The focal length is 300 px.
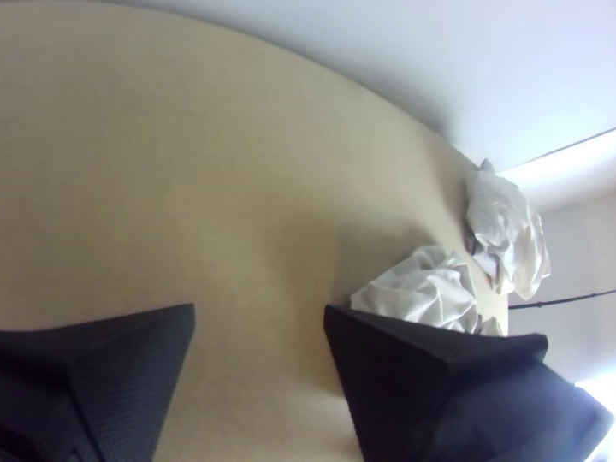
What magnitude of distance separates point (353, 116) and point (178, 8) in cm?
32.7

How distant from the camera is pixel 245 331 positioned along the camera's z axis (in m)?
0.243

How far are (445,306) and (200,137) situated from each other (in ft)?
1.113

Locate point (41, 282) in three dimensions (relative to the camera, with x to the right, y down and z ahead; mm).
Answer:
(-194, 39, 150)

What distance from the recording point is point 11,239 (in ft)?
0.454

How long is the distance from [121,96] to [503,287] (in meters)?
0.780

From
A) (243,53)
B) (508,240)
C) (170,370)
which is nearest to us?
(170,370)

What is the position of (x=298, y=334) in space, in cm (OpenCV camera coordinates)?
(-0.7, 10.0, 27.4)

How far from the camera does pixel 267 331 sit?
255 millimetres

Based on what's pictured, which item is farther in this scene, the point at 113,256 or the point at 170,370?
the point at 113,256

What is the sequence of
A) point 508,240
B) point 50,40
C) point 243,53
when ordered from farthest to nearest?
point 508,240 → point 243,53 → point 50,40

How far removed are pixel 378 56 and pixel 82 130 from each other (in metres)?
0.534

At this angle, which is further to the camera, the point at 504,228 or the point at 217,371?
the point at 504,228

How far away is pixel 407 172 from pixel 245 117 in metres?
0.281

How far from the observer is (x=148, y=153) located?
8.78 inches

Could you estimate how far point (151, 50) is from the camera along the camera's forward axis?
9.48 inches

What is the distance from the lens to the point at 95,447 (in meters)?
0.038

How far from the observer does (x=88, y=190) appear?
18.6cm

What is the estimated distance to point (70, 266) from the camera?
0.548 ft

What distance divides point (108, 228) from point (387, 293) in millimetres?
267

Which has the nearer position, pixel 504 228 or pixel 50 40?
pixel 50 40

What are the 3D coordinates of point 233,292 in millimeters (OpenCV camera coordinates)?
(-63, 53, 245)

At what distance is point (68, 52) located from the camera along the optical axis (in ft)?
0.600
